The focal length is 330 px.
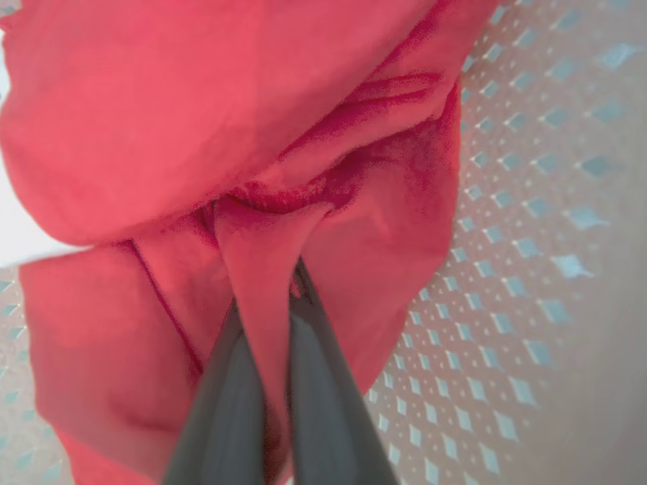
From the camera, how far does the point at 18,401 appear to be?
139mm

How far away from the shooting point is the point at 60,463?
132 mm

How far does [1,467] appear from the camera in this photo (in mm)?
118

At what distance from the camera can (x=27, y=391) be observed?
145 mm

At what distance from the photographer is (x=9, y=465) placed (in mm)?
120

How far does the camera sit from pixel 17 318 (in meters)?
0.15

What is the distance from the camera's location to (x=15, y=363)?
0.15 meters

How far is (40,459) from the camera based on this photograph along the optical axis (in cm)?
12.9
